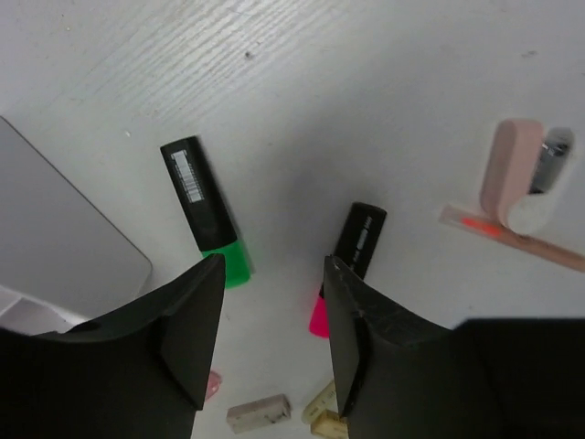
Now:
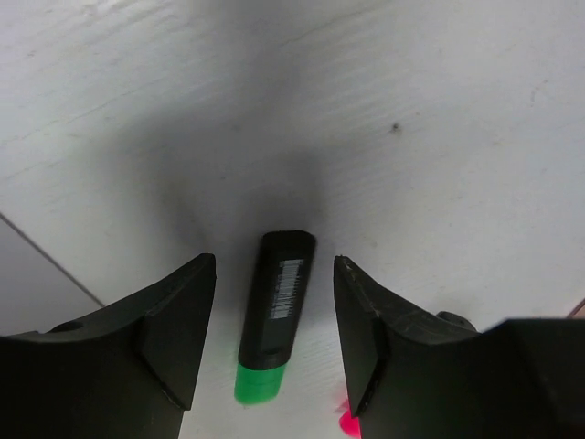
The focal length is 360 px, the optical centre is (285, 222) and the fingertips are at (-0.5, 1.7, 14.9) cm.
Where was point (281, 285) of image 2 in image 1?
[181, 173]
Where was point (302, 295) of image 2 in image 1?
[209, 180]
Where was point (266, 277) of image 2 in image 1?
[171, 171]
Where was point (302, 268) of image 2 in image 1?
[188, 157]
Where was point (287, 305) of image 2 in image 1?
[196, 188]
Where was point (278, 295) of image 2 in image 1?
[184, 181]
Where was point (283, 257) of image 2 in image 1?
[171, 152]
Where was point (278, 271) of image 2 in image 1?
[173, 162]
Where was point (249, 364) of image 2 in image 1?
[204, 246]
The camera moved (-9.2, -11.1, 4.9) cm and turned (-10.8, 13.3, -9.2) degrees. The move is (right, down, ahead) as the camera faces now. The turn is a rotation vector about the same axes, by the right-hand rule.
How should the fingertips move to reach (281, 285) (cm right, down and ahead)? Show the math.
Same point in image 1: (181, 173)
Lens distortion: small
Corrected for the turn = (181, 173) rotated by (10.8, -13.3, 9.2) degrees = (91, 66)
Shift in y = 66 − 285 = -219 px
Pixels from centre = 66 − 222 = -156 px
Depth = (focal length × move down − pixels from centre × move ahead) / shift = (360 × (-11.1) − (-156) × 4.9) / (-219) = (-3996 − (-764.4)) / (-219) = -3231.6 / (-219) = 14.8 cm
Right of the camera = (x − centre x) × depth / focal length = (281 − 285) × 14.8 / 360 = -0.2 cm
Down from the camera = (y − centre y) × depth / focal length = (285 − 222) × 14.8 / 360 = 2.6 cm
From the fingertips = (right, down, depth) − fingertips = (-0.2, 2.6, 14.8) − (-0.5, 1.7, 14.9) = (0.3, 0.9, -0.1) cm
Would the fingertips close on that exact spot? yes
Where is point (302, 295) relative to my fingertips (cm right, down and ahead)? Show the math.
Same point in image 1: (209, 180)
Lens distortion: small
Corrected for the turn = (209, 180) rotated by (10.8, -13.3, 9.2) degrees = (125, 82)
Shift in y = 82 − 295 = -213 px
Pixels from centre = 82 − 222 = -140 px
Depth = (focal length × move down − pixels from centre × move ahead) / shift = (360 × (-11.1) − (-140) × 4.9) / (-213) = (-3996 − (-686)) / (-213) = -3310 / (-213) = 15.5 cm
Right of the camera = (x − centre x) × depth / focal length = (302 − 285) × 15.5 / 360 = 0.7 cm
Down from the camera = (y − centre y) × depth / focal length = (295 − 222) × 15.5 / 360 = 3.1 cm
From the fingertips = (right, down, depth) − fingertips = (0.7, 3.1, 15.5) − (-0.5, 1.7, 14.9) = (1.2, 1.4, 0.6) cm
Would the fingertips close on that exact spot? maybe
